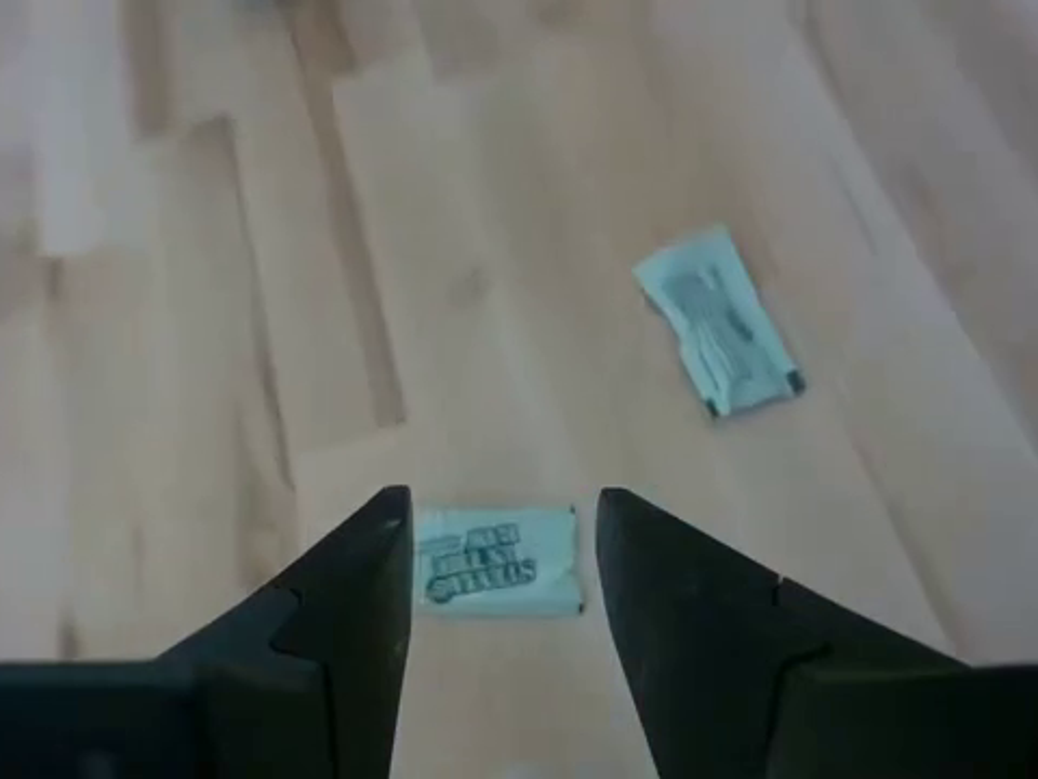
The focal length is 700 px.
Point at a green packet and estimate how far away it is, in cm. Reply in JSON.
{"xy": [496, 552], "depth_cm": 21.2}
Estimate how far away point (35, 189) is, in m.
0.30
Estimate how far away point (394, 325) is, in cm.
24.8
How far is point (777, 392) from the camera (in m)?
0.22
